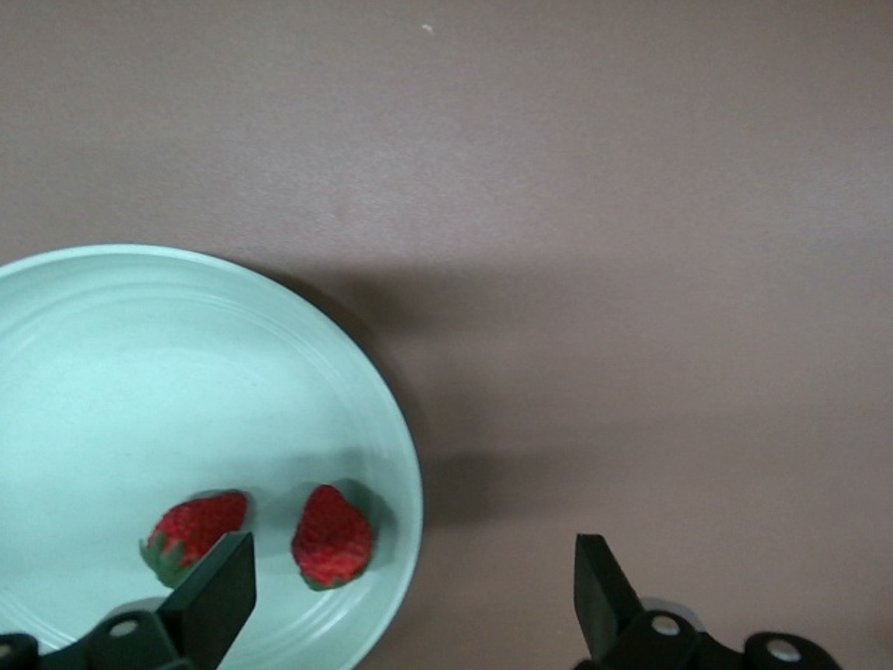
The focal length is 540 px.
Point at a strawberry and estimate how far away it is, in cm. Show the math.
Position in the image: (332, 536)
Endpoints: (302, 515), (358, 574)
Size in the image = sqrt((358 - 302)**2 + (574 - 515)**2) = 81 px
True size ~ 3.2 cm
Depth = focal length * true size / size in the image = 540 * 3.2 / 81 = 21.3 cm
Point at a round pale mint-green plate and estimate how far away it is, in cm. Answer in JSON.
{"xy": [169, 376], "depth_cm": 20.9}
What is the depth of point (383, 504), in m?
0.223
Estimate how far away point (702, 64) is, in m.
0.223
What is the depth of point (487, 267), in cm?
22.6
